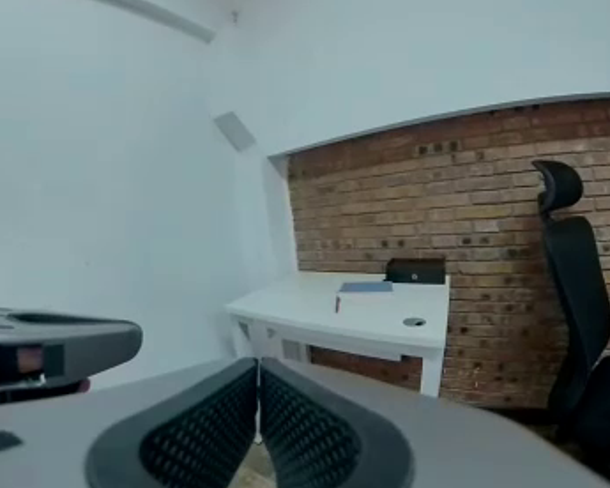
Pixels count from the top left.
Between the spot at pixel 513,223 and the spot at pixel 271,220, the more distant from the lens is the spot at pixel 271,220.
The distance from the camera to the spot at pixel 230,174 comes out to 136 centimeters.
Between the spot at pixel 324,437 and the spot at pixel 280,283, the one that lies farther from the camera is the spot at pixel 280,283.
